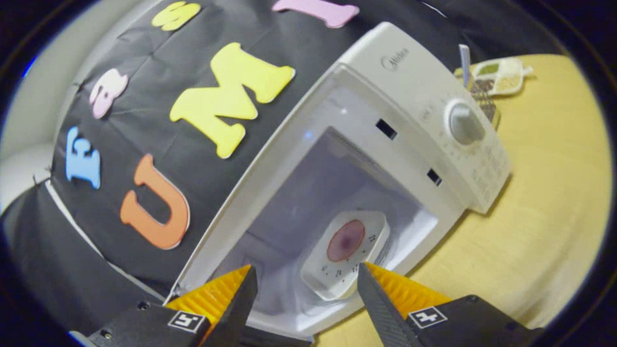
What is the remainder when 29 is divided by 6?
The remainder is 5.
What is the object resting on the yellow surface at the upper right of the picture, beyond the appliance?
It appears to be a pale, light-coloured item with a rounded outline, although its exact identity is unclear.
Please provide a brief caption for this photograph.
Gripper facing an open microwave
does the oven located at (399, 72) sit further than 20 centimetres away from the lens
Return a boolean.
false
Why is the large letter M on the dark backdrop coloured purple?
The large letter M is not purple; it is yellow.
